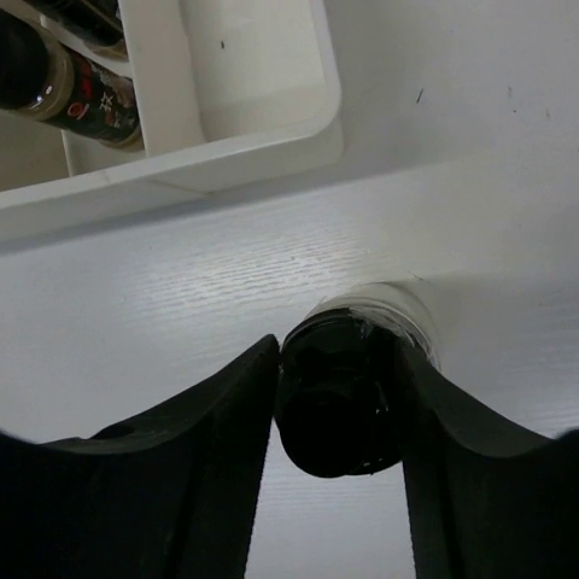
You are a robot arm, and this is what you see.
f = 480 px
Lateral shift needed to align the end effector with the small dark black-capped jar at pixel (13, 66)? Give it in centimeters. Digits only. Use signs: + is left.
+12.3
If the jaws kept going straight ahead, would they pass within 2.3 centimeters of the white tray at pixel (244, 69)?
no
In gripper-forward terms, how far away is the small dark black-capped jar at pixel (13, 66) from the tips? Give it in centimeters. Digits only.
9.5
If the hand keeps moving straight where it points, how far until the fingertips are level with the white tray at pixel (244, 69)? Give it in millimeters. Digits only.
178
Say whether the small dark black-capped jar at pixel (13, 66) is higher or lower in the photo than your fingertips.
higher
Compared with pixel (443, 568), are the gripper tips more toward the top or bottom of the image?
top
